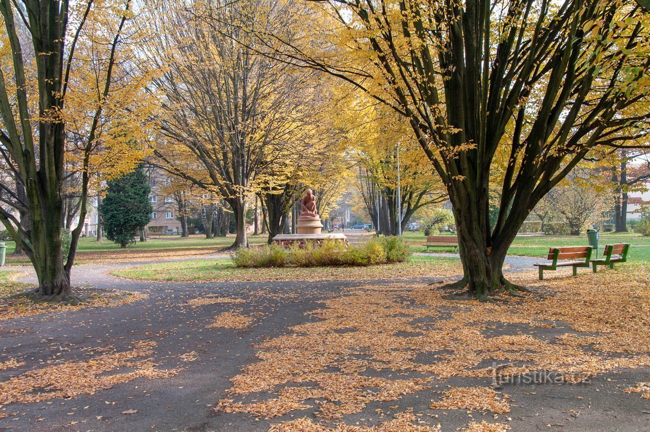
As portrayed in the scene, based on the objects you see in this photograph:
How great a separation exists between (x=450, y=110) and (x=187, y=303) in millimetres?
6557

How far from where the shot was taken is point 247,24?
17.6 meters

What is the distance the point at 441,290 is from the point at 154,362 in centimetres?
623

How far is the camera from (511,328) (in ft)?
19.4

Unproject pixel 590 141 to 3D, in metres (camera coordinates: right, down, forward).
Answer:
(4.84, -1.35, 7.80)

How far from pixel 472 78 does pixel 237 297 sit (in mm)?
6486

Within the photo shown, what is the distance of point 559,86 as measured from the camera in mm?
8266

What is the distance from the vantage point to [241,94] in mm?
22891

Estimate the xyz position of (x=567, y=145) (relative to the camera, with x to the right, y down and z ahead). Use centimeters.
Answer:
(466, -135, 820)

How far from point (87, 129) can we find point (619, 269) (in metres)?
17.0

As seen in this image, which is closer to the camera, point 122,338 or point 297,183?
point 122,338

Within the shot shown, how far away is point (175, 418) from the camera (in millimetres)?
3312

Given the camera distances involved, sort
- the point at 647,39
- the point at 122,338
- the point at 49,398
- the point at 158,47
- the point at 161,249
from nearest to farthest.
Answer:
1. the point at 49,398
2. the point at 122,338
3. the point at 647,39
4. the point at 158,47
5. the point at 161,249

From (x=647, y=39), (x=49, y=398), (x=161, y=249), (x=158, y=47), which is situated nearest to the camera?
(x=49, y=398)

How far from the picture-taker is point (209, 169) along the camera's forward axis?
24.2 meters

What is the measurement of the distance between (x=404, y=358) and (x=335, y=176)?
79.4 feet

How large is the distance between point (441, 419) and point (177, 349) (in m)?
3.40

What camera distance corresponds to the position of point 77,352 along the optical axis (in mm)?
5242

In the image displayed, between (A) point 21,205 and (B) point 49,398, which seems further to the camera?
(A) point 21,205

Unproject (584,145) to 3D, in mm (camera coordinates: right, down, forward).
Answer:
(4806, -1303, 7922)

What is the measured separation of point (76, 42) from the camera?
8.90m

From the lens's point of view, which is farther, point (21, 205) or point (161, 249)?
point (161, 249)

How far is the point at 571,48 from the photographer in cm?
687
